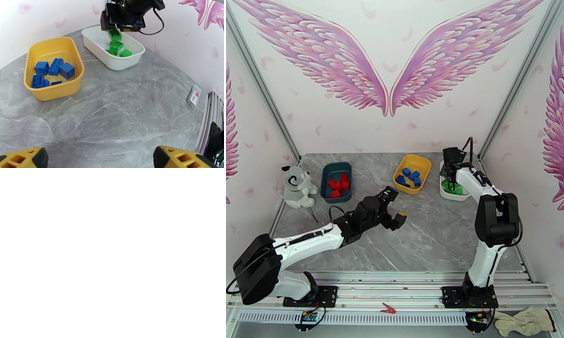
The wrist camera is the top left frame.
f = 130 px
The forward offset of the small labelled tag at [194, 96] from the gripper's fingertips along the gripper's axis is 25 cm.
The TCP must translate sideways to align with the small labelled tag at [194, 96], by 34 cm right.
